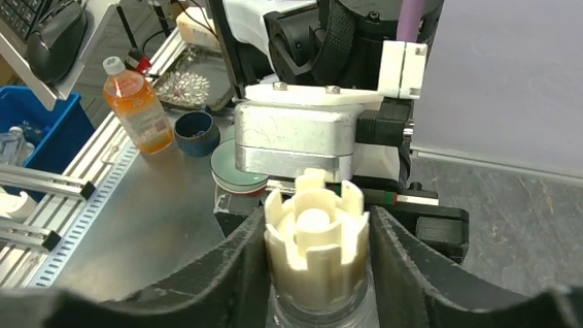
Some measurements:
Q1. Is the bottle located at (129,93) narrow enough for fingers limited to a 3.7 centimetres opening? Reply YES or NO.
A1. NO

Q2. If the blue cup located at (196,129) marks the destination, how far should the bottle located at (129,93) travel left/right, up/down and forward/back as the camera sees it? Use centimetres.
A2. right: 8.2 centimetres, then down: 5.5 centimetres, then forward: 11.4 centimetres

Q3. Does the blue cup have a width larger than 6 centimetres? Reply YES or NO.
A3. YES

